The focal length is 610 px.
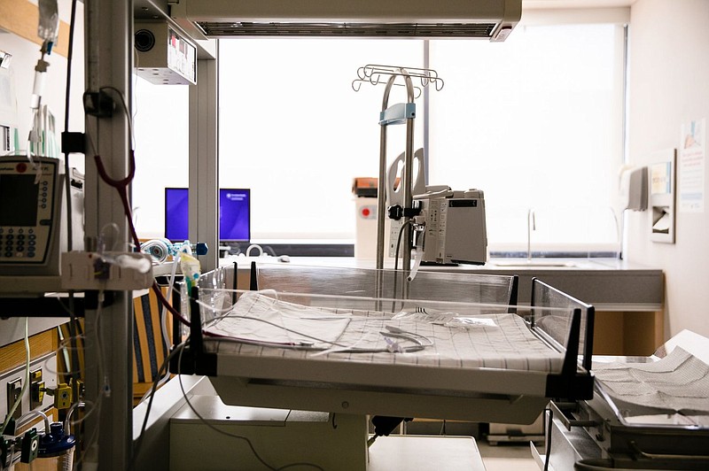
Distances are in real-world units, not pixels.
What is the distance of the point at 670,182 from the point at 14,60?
3295mm

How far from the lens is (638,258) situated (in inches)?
152

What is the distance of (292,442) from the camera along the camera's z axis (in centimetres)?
132

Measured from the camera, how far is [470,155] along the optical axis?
421 cm

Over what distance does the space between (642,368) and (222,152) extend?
10.7 feet

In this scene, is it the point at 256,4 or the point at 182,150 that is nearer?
the point at 256,4

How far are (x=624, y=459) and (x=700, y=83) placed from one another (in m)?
2.51

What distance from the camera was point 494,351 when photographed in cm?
118

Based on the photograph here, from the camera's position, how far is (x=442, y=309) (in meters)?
1.30

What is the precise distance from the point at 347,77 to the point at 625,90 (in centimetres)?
189

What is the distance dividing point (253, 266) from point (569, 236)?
3.11 meters

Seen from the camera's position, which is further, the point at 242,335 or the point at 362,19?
the point at 362,19

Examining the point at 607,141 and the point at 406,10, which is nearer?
the point at 406,10

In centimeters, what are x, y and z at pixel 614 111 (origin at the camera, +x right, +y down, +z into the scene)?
(176, -84, 413)

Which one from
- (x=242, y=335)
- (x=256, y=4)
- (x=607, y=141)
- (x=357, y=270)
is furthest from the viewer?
(x=607, y=141)

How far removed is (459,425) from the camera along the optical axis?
3.64 meters

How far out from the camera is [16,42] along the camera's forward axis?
2.57m

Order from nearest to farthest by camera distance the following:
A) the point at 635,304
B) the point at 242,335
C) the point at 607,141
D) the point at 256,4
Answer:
the point at 242,335 → the point at 256,4 → the point at 635,304 → the point at 607,141

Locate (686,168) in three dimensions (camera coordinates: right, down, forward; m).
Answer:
(1.73, -0.35, 3.18)

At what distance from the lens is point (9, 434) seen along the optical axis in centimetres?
162

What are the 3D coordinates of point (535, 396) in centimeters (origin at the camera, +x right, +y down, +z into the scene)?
(33, 29, 112)

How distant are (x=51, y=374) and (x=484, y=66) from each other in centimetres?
327

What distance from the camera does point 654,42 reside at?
363 cm
